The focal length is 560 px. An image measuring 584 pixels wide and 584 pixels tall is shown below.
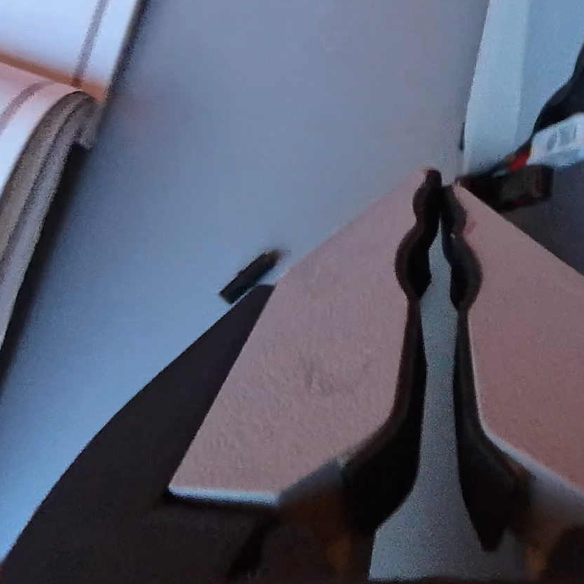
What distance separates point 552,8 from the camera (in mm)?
102

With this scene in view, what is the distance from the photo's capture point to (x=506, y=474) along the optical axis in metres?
0.07

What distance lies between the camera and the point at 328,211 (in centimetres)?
16.1

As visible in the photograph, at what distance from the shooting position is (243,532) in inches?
2.65

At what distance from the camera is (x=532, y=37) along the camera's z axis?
4.24 inches

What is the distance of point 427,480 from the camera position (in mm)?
157
